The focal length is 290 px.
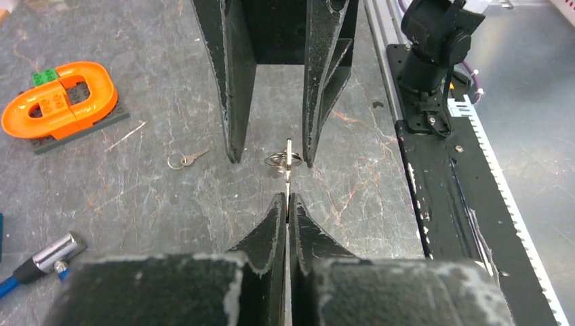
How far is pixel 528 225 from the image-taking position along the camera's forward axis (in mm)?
356

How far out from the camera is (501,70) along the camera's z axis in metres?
0.509

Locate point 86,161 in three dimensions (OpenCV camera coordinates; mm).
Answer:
(-277, -3, 391)

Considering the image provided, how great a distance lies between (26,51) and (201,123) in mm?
366

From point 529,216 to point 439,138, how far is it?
146mm

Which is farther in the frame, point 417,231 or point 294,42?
point 417,231

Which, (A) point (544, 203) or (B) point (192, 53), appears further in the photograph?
(B) point (192, 53)

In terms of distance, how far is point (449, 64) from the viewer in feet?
1.269

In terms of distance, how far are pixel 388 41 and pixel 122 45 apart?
483 mm

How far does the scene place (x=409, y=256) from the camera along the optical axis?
1.099 ft

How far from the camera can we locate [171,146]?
1.337 feet

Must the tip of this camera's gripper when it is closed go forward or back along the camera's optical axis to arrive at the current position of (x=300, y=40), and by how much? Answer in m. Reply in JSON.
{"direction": "forward", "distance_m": 0.032}

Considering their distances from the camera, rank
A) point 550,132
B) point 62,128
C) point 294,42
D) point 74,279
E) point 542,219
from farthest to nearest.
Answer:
1. point 550,132
2. point 62,128
3. point 542,219
4. point 294,42
5. point 74,279

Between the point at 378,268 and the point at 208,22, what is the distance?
0.465 ft

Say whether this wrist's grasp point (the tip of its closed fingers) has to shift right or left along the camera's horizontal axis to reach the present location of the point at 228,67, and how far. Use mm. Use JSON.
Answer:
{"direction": "left", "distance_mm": 29}

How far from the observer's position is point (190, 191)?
37.2 centimetres

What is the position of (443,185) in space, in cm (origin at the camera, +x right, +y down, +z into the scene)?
(19.9, 2.9, 38.4)

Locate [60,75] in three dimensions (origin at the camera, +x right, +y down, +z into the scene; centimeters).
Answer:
(-35.1, -13.3, 44.0)

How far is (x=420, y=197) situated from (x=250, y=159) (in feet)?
0.744

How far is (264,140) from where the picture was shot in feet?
1.370

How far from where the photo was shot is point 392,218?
36.0 centimetres

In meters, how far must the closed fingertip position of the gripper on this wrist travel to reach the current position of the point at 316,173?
0.243

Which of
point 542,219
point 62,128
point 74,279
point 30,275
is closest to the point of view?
point 74,279

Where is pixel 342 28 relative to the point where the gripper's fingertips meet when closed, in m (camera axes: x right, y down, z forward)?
(0.030, -0.094, 0.013)

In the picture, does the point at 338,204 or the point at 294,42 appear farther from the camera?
the point at 338,204

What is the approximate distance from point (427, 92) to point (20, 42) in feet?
2.311

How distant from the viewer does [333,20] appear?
13.4 centimetres
